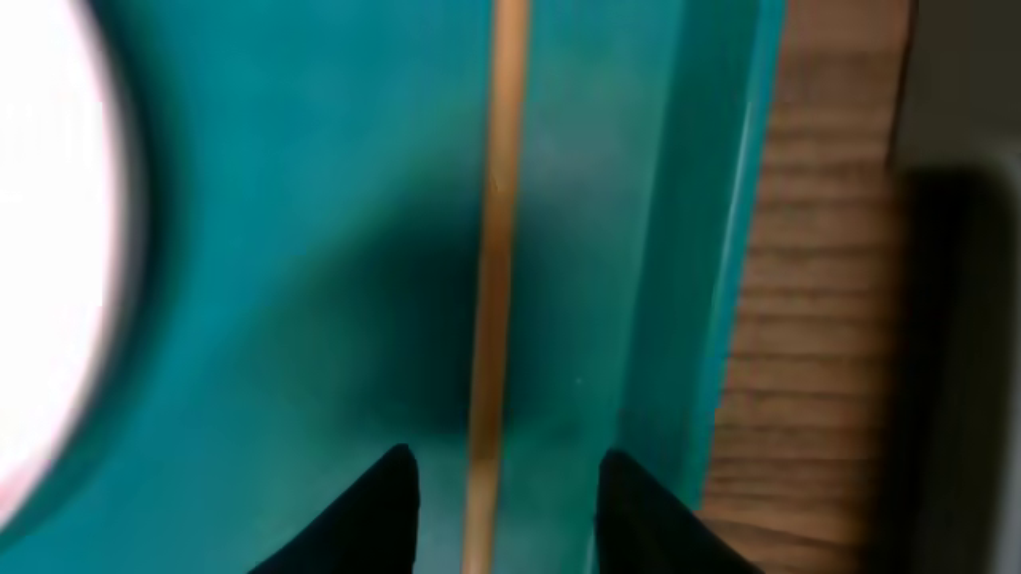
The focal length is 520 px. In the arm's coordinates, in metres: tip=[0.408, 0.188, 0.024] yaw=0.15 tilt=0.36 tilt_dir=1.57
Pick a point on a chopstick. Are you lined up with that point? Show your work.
Chopstick: pixel (498, 239)
Where the gripper would land: (499, 430)
Offset right in the image ~ 0.000 m
Offset up in the image ~ 0.044 m
Image right, in the arm's axes = (cos(yaw), sin(yaw)) = (cos(0.15), sin(0.15)) = (0.989, 0.149)
Image up, in the arm's axes = (-sin(yaw), cos(yaw)) = (-0.149, 0.989)
Move = offset right * image right + offset up * image up = 0.000 * (0.989, 0.149) + 0.044 * (-0.149, 0.989) = (-0.007, 0.044) m
Goal = tip + move = (0.408, 0.188) + (-0.007, 0.044) = (0.401, 0.232) m
Length of the move = sqrt((-0.007)**2 + 0.044**2) = 0.045 m
Lined up (within 0.02 m)? 0.045 >= 0.02, so no
